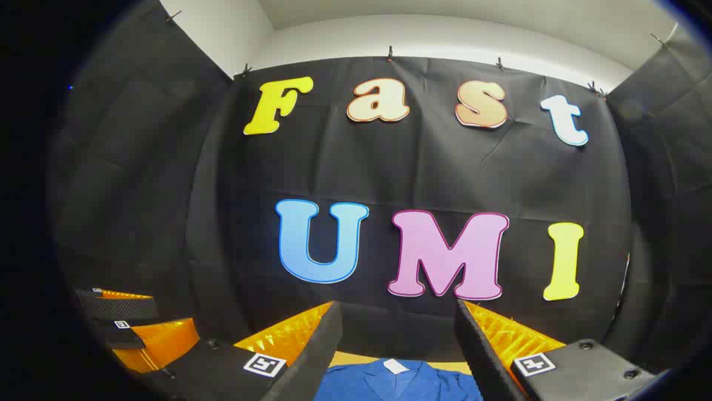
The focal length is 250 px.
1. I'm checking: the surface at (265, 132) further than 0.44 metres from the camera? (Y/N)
Y
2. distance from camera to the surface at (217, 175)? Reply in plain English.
Close to 0.929 metres.
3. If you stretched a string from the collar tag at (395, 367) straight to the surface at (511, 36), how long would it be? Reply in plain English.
I get 2.004 metres.
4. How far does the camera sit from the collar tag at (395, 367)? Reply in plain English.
About 0.590 metres.
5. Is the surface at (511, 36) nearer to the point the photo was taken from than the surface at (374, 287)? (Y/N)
N
